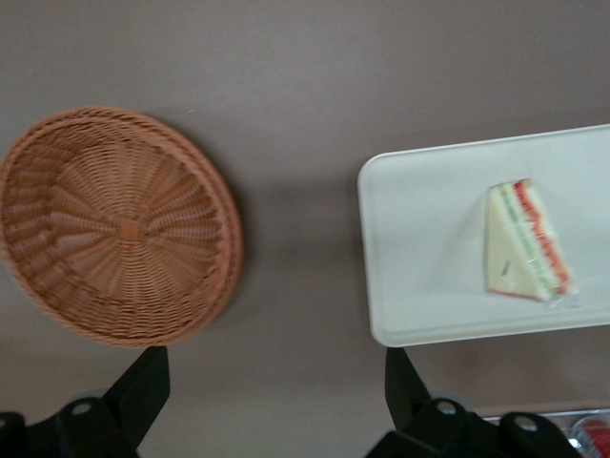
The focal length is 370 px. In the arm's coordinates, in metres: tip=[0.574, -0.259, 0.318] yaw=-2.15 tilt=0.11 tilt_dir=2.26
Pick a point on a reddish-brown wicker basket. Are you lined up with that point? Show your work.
Reddish-brown wicker basket: pixel (115, 223)
Going straight down, the gripper lands at: (304, 209)
Offset right in the picture: about -0.241 m
Offset up in the picture: about -0.015 m
Picture right, in the arm's axes = (cos(yaw), sin(yaw)) = (cos(-2.15), sin(-2.15)) = (-0.547, -0.837)
Picture up, in the arm's axes = (-sin(yaw), cos(yaw)) = (0.837, -0.547)
Move = offset right * picture right + offset up * picture up = -0.241 * (-0.547, -0.837) + (-0.015) * (0.837, -0.547) = (0.119, 0.210) m
Goal = tip + move = (0.574, -0.259) + (0.119, 0.210) = (0.693, -0.049) m
Distance to move = sqrt(0.119^2 + 0.210^2) = 0.241 m
Lined up (within 0.02 m)? 0.241 >= 0.02, so no
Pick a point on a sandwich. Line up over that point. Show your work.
Sandwich: pixel (528, 243)
Going straight down, the gripper lands at: (304, 209)
Offset right in the picture: about 0.247 m
Offset up in the picture: about -0.027 m
Picture right, in the arm's axes = (cos(yaw), sin(yaw)) = (cos(-2.15), sin(-2.15)) = (-0.547, -0.837)
Picture up, in the arm's axes = (-sin(yaw), cos(yaw)) = (0.837, -0.547)
Move = offset right * picture right + offset up * picture up = 0.247 * (-0.547, -0.837) + (-0.027) * (0.837, -0.547) = (-0.158, -0.192) m
Goal = tip + move = (0.574, -0.259) + (-0.158, -0.192) = (0.416, -0.451) m
Distance to move = sqrt((-0.158)^2 + (-0.192)^2) = 0.249 m
Lined up already (within 0.02 m)? 0.249 >= 0.02, so no
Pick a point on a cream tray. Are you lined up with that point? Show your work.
Cream tray: pixel (418, 247)
Going straight down, the gripper lands at: (304, 209)
Offset right in the picture: about 0.147 m
Offset up in the picture: about -0.052 m
Picture right, in the arm's axes = (cos(yaw), sin(yaw)) = (cos(-2.15), sin(-2.15)) = (-0.547, -0.837)
Picture up, in the arm's axes = (-sin(yaw), cos(yaw)) = (0.837, -0.547)
Move = offset right * picture right + offset up * picture up = 0.147 * (-0.547, -0.837) + (-0.052) * (0.837, -0.547) = (-0.124, -0.095) m
Goal = tip + move = (0.574, -0.259) + (-0.124, -0.095) = (0.450, -0.354) m
Distance to move = sqrt((-0.124)^2 + (-0.095)^2) = 0.156 m
Lined up (within 0.02 m)? 0.156 >= 0.02, so no
